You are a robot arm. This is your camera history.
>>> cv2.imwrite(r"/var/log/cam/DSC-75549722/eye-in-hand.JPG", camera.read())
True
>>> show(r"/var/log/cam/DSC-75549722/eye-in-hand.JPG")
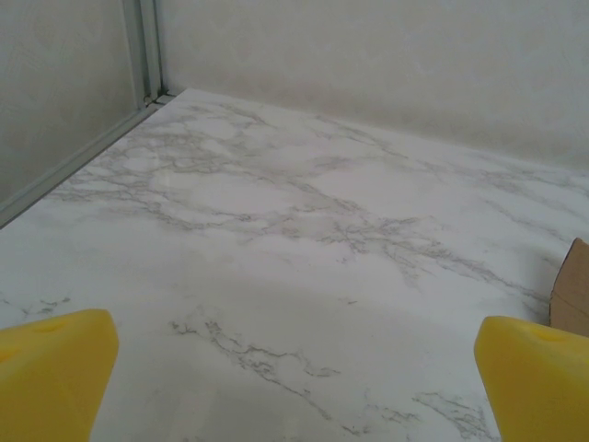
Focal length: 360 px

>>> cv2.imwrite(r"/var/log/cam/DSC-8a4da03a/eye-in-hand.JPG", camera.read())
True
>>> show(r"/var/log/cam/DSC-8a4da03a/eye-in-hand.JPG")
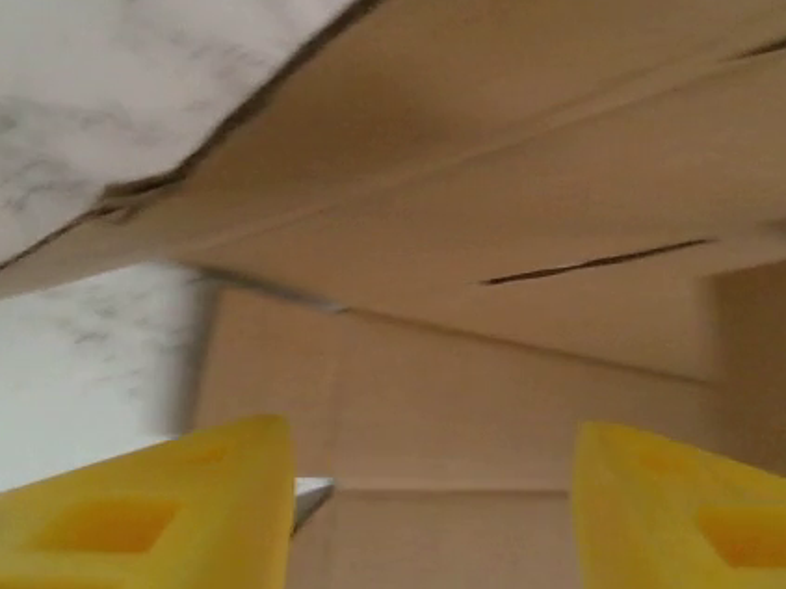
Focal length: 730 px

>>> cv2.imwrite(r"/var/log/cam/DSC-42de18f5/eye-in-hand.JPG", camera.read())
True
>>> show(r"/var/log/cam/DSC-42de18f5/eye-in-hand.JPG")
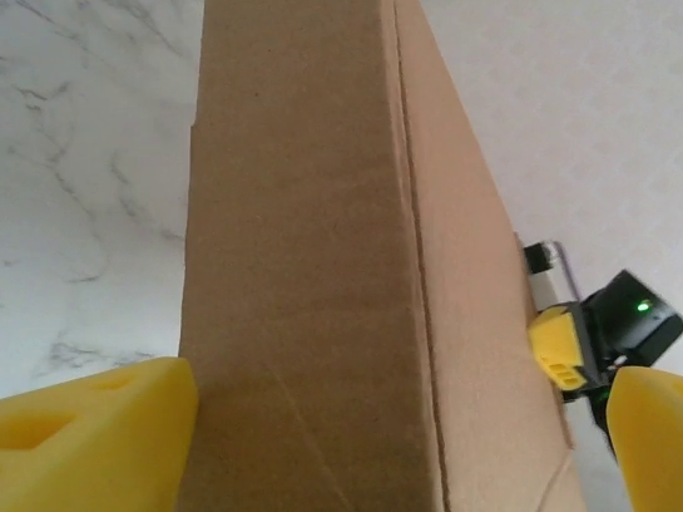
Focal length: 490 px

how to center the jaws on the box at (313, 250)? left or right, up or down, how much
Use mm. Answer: The offset is 17 mm to the left and 25 mm up.
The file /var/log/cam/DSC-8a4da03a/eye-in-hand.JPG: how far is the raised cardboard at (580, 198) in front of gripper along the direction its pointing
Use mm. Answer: Estimated 37 mm.
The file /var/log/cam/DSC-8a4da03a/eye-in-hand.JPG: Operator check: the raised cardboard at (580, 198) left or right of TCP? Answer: Right, no doubt.
